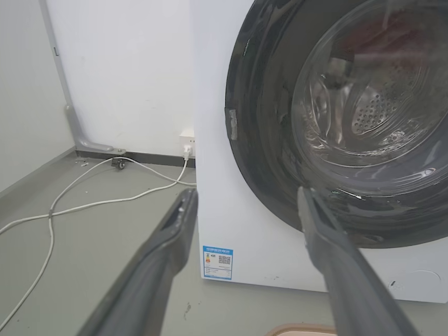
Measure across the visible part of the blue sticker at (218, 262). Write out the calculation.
Physical span ≈ 7.3 cm
Opposite edges: (202, 262), (232, 263)
Apparent span = √((232 − 202)² + (263 − 262)²) = 30 px
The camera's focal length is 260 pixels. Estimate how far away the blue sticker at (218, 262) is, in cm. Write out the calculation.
Depth = focal length × physical span ÷ apparent span = 260 × 7.3 ÷ 30 = 63.3 cm
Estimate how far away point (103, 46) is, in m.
0.949
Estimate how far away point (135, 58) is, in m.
0.968
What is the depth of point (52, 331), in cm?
55.9
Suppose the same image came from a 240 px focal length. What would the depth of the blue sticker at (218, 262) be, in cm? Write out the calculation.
Depth = focal length × physical span ÷ apparent span = 240 × 7.3 ÷ 30 = 58.4 cm
